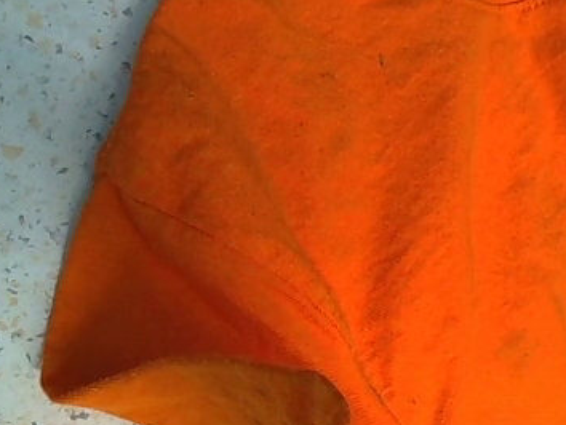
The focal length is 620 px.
- the spot at pixel 224,5 vs the orange t-shirt at 472,178 farther: The orange t-shirt at 472,178.
- depth to the spot at pixel 451,294: 22.4 cm.
- d(the orange t-shirt at 472,178, the spot at pixel 490,307): 5.1 cm.
- further back: the spot at pixel 266,3 or the spot at pixel 53,397: The spot at pixel 266,3.
- the spot at pixel 88,173 range from camera: 17.6 cm.
- measured depth of the spot at pixel 490,307: 23.5 cm.
- camera-to-spot at pixel 288,69 distance: 19.8 cm.
